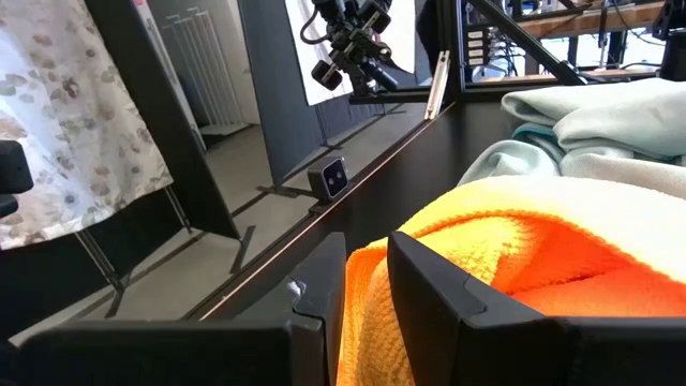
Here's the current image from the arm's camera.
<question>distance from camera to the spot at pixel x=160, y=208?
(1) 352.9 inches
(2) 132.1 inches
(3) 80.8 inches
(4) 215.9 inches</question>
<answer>3</answer>
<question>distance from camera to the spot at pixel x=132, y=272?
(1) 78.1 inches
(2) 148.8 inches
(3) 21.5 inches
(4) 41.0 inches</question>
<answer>1</answer>
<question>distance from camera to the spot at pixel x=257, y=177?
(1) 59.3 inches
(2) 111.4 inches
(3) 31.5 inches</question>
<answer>2</answer>
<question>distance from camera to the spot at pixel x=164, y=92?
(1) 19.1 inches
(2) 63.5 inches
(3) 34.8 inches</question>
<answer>2</answer>
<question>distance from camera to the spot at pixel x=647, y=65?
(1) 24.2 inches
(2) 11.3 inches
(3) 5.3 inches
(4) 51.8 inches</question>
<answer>1</answer>
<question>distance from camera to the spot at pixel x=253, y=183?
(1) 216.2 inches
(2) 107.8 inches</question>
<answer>2</answer>
